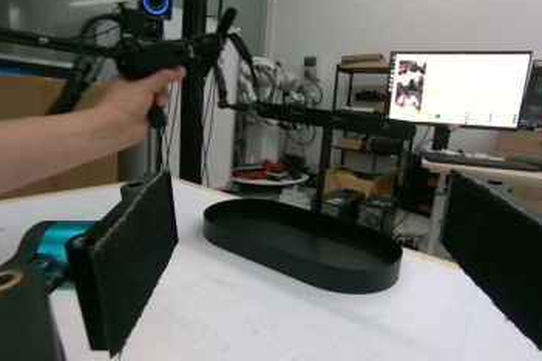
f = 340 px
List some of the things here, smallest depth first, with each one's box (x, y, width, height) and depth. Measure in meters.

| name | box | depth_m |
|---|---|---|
| black keyboard | [422, 151, 118, 22] | 1.485 |
| computer monitor | [386, 51, 145, 79] | 1.586 |
| cardboard box | [324, 167, 79, 30] | 2.758 |
| cardboard box | [341, 52, 43, 11] | 2.928 |
| white desk | [233, 174, 76, 13] | 3.046 |
| black metal shelf | [332, 65, 80, 103] | 3.118 |
| cardboard box | [338, 137, 28, 13] | 3.230 |

